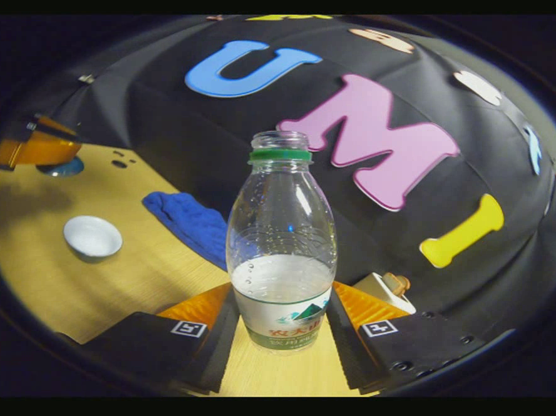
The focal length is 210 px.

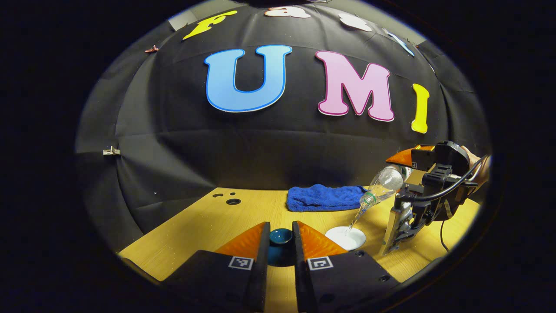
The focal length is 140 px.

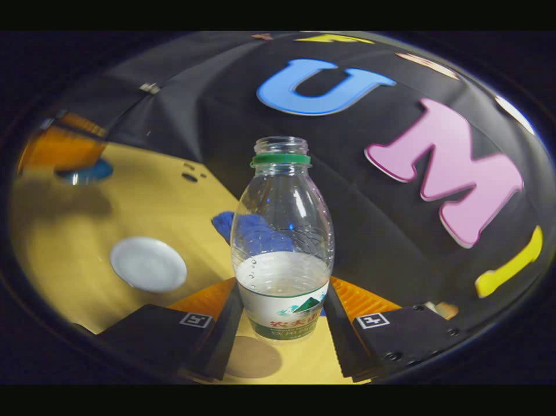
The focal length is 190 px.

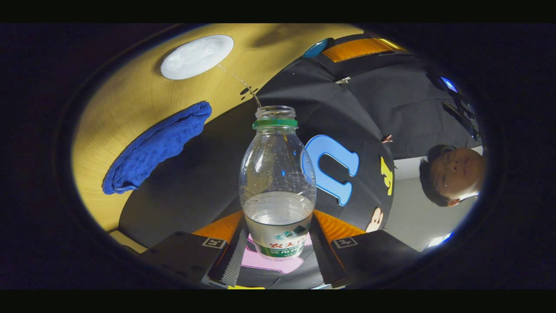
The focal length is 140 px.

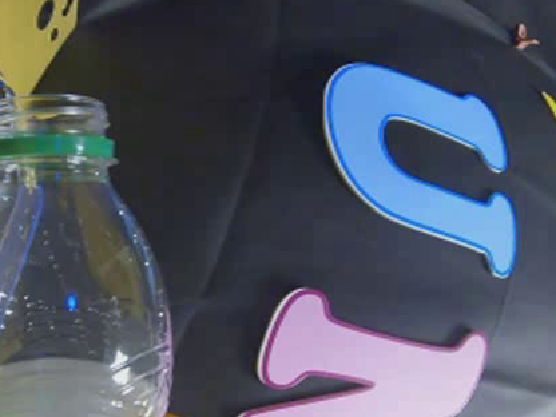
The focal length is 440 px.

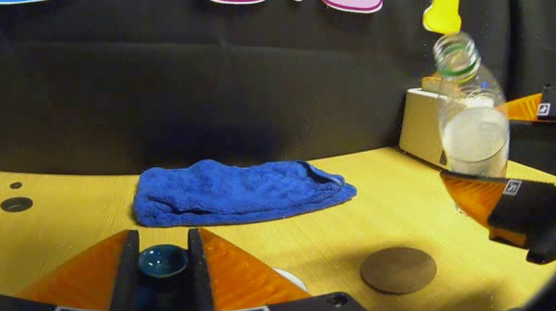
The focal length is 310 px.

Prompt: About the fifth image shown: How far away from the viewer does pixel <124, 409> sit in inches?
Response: 3.6

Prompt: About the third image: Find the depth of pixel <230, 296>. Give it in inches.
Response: 4.3

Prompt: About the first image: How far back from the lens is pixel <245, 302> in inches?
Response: 4.2

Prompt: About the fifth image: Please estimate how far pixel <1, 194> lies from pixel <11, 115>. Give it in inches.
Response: 0.9

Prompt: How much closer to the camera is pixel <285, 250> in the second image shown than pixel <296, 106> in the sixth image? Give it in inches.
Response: 17.4

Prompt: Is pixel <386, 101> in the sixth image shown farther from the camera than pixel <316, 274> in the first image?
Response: Yes.

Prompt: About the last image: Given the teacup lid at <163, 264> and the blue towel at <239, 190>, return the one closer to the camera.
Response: teacup lid

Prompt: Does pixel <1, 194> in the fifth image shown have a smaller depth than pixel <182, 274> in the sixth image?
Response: Yes.

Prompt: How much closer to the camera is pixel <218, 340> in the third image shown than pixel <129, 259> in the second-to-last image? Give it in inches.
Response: 1.5

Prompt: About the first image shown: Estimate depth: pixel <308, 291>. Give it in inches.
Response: 4.0

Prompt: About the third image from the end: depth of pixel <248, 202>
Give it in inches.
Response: 4.3

